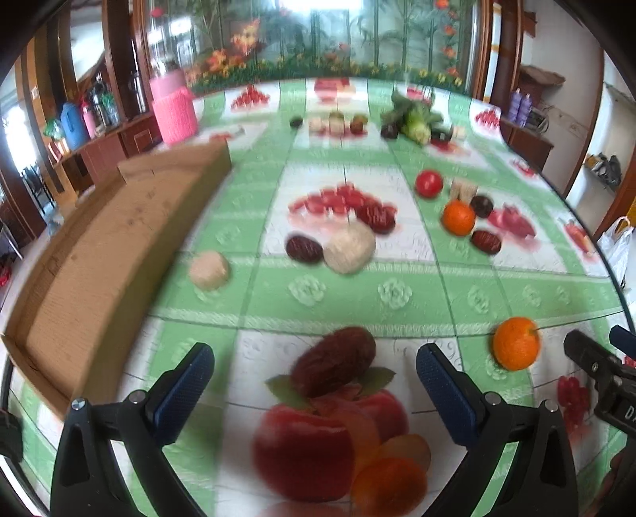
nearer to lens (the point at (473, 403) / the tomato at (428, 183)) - the point at (473, 403)
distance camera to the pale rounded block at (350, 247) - 14.9 cm
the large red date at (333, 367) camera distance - 10.2 cm
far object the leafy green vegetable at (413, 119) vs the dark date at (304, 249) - the leafy green vegetable
